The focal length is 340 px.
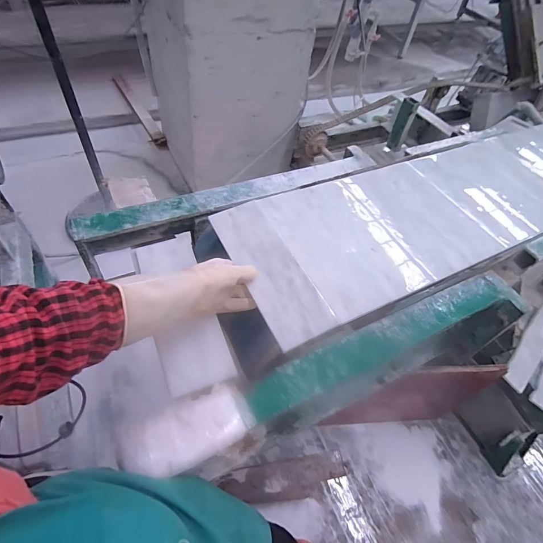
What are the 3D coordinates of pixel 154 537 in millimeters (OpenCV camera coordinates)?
(-118, 267, 339)

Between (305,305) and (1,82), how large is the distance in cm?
255.7

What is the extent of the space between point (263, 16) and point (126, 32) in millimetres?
1534

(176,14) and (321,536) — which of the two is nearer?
(321,536)

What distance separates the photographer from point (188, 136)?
1.505m

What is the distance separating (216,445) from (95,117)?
2184 millimetres

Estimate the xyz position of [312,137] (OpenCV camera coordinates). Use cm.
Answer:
(19.0, -62.3, 159.4)

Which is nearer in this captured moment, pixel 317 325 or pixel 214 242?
pixel 317 325

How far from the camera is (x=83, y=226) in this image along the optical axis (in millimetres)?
634

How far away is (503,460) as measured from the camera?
1092 mm

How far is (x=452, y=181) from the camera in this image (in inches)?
31.24

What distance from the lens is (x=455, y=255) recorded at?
0.650 meters

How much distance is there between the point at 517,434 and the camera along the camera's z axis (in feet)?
3.164

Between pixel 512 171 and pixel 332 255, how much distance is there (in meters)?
0.577

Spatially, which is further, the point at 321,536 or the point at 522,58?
the point at 522,58

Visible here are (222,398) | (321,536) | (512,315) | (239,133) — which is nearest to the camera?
(222,398)

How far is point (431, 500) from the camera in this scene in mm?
1040

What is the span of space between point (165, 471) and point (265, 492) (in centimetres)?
59.4

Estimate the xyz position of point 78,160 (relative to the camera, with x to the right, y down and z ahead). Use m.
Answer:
(-1.029, -0.593, 1.825)

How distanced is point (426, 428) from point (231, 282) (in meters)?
1.037

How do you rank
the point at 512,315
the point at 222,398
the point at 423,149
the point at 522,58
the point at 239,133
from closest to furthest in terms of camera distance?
the point at 222,398 → the point at 512,315 → the point at 423,149 → the point at 522,58 → the point at 239,133

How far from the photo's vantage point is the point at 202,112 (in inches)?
55.66

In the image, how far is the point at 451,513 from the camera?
102.5cm
